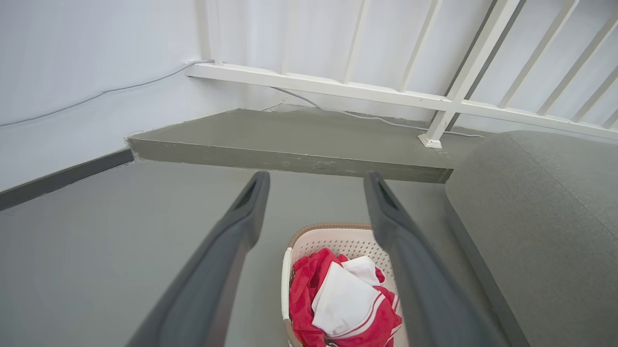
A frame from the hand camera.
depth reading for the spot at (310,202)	69cm
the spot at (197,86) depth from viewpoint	72cm
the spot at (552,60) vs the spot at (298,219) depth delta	18cm
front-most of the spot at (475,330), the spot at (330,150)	the spot at (475,330)
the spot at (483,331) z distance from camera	5cm
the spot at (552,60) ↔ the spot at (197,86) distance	125cm
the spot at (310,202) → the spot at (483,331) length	64cm
